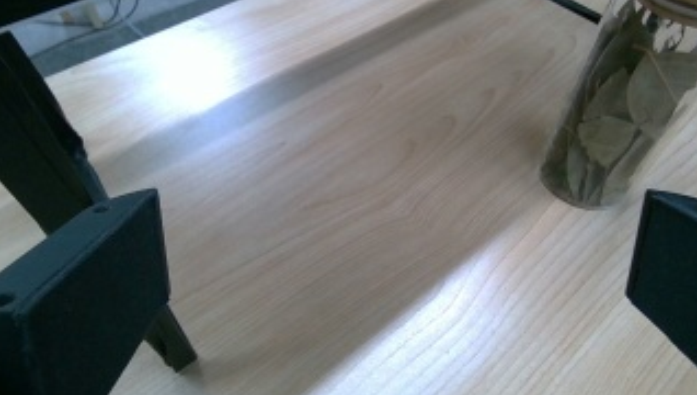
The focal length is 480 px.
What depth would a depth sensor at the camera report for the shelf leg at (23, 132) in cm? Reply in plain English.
The shelf leg at (23, 132) sits about 14.8 cm away.

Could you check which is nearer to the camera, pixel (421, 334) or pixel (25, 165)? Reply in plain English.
Pixel (25, 165) is closest.

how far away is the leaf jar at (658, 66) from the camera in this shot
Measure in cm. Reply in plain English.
23.8 cm.

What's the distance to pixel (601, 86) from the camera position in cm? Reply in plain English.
I'd say 26.5 cm.

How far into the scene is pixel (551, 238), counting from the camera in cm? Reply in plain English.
Somewhere near 31.5 cm.

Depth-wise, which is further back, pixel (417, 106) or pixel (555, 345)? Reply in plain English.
That would be pixel (417, 106).

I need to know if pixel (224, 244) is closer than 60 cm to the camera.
Yes.

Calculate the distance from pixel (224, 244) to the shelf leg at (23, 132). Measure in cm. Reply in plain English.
Somewhere around 17.2 cm.

